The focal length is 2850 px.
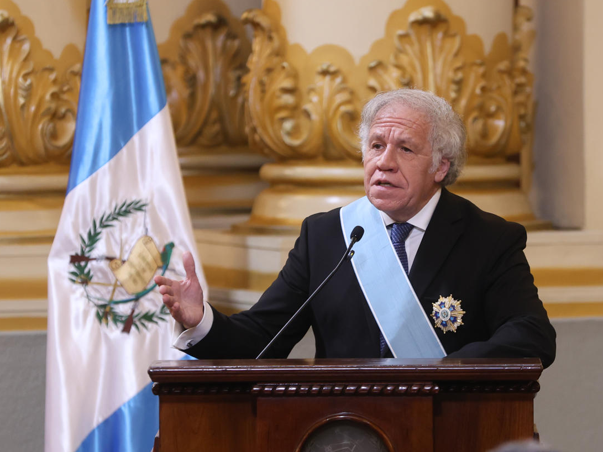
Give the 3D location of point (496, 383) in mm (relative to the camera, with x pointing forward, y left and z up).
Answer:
(5665, -387, -314)

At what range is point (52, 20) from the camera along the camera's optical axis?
10.8 metres

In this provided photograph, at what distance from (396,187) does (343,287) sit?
0.95 ft

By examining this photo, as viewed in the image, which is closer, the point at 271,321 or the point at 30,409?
the point at 271,321

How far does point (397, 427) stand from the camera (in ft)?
18.1

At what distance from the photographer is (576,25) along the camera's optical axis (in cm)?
1097

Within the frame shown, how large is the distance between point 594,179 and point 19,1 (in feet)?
7.52

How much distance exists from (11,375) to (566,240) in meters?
2.13

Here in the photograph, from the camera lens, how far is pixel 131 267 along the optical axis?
968 centimetres

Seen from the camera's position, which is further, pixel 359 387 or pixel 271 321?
pixel 271 321

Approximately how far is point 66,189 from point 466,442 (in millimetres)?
5464

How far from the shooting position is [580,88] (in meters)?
10.9

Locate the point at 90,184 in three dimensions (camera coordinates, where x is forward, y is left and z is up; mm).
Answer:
(9696, 717, 142)

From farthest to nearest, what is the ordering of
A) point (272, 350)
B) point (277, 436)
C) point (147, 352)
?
point (147, 352)
point (272, 350)
point (277, 436)

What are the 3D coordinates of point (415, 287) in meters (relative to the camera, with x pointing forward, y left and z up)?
(7.26, -0.29, -0.16)

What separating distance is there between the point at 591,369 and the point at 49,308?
2.11 meters

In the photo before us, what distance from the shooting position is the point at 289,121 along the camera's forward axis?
10.6 m

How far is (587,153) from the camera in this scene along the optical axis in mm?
10911

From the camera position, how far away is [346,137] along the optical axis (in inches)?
413

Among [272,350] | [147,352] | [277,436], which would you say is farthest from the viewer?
[147,352]

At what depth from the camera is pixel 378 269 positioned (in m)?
7.22

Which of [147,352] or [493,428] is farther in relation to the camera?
[147,352]

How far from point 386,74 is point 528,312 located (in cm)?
344
